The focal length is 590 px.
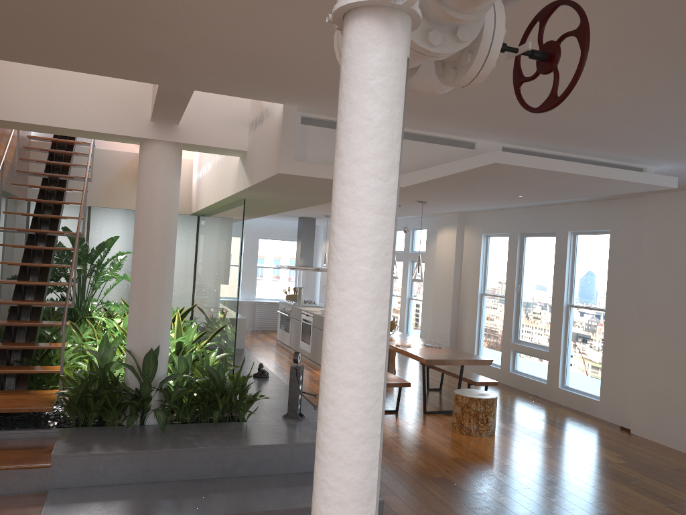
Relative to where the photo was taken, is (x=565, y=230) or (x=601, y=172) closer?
(x=601, y=172)

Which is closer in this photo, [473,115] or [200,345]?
[473,115]

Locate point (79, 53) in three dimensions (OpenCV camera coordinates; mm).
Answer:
(-1347, -1043, 3037)

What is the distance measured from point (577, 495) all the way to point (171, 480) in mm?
3125

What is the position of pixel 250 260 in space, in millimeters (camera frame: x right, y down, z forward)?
(-2147, 70, 13747)

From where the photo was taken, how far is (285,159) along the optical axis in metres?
3.80

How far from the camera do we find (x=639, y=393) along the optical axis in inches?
262

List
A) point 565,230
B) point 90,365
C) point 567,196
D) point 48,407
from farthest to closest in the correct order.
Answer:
point 565,230 → point 567,196 → point 90,365 → point 48,407

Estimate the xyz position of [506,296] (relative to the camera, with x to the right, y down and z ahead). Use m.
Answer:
(2.55, 0.60, 9.25)

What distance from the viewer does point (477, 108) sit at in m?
3.60

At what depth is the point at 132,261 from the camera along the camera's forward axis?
4.68 m

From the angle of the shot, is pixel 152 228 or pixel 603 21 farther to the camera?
pixel 152 228

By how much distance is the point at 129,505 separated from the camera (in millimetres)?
3644

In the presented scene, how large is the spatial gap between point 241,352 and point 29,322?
3418mm

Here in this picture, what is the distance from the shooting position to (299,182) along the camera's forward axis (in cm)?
421

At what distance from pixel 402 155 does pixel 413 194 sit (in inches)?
97.0

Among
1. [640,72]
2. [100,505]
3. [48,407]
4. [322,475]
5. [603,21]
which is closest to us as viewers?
[322,475]

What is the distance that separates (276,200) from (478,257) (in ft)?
17.5

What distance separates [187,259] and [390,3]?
845 centimetres

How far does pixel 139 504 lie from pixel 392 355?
6096 millimetres

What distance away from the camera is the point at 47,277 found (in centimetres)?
578

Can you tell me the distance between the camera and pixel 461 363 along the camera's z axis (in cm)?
674

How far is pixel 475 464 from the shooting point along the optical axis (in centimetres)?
531
